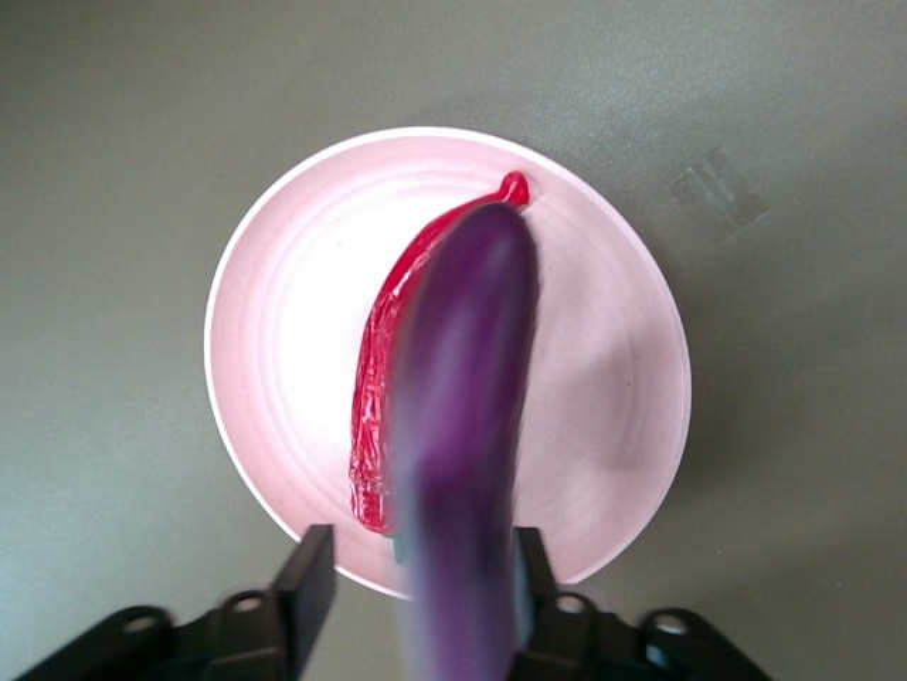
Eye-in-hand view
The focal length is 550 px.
| Up/down (gripper camera) from the gripper axis to the pink plate near (306, 261) | up |
| camera depth of the pink plate near (306, 261) | 0.23 meters |
| sideways offset of the pink plate near (306, 261) from fingertips | left 0.05 meters |
